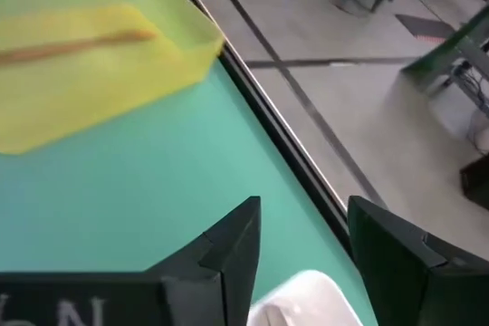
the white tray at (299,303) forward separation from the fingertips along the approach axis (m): 0.060
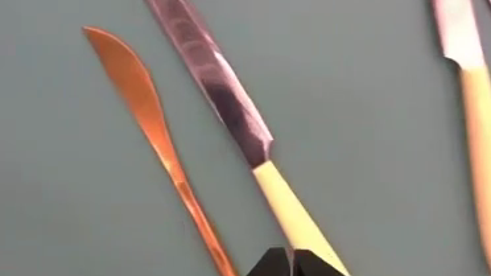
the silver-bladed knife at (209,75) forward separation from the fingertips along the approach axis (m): 0.106
